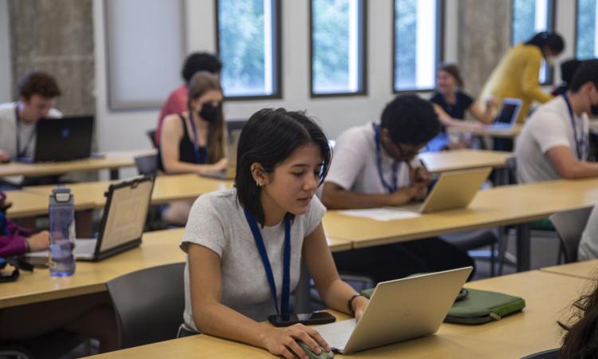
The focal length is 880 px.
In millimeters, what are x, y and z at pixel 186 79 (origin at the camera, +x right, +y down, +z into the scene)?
(-887, -787, 6957)

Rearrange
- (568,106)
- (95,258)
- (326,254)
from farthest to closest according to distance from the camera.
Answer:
(568,106) → (95,258) → (326,254)

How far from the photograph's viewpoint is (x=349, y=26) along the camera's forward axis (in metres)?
9.94

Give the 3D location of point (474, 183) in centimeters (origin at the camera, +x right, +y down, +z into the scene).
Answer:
(82, 2, 411)

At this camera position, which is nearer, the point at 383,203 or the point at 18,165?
the point at 383,203

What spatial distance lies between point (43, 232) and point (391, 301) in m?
1.74

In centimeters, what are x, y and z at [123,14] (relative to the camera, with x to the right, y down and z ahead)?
(-159, -149, 803)

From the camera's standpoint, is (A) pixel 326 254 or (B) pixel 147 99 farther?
(B) pixel 147 99

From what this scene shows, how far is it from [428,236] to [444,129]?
461cm

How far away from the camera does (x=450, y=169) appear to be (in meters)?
5.75

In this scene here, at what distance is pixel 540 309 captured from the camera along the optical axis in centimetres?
254

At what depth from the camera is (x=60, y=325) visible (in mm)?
3076

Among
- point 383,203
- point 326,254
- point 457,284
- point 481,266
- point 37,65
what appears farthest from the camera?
point 37,65

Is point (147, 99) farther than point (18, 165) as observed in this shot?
Yes

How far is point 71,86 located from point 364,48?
362 centimetres

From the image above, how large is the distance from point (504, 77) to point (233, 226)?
7.46m

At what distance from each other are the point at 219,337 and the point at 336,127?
7.59 meters

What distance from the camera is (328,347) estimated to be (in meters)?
2.08

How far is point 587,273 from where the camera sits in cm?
301

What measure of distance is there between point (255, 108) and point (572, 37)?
18.0 feet

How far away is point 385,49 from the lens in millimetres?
10086

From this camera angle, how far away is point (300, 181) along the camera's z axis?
244cm

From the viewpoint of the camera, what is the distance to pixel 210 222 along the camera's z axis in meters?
2.46
